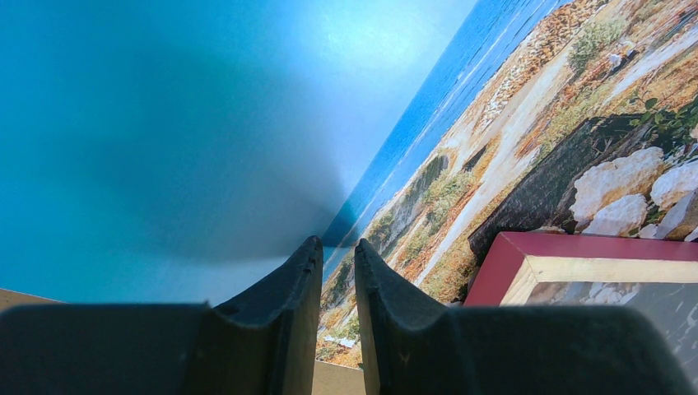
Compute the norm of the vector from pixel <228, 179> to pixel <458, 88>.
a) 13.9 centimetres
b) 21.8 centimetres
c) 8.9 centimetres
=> c
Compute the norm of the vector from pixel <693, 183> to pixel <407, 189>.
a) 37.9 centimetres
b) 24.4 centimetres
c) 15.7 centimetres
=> c
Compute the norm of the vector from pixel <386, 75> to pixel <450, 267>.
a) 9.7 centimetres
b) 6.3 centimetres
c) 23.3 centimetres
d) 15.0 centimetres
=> a
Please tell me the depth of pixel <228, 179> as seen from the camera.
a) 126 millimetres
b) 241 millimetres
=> a
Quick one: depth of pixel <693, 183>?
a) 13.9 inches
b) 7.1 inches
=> b
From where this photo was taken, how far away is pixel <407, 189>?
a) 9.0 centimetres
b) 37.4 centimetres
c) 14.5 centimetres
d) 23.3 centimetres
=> c
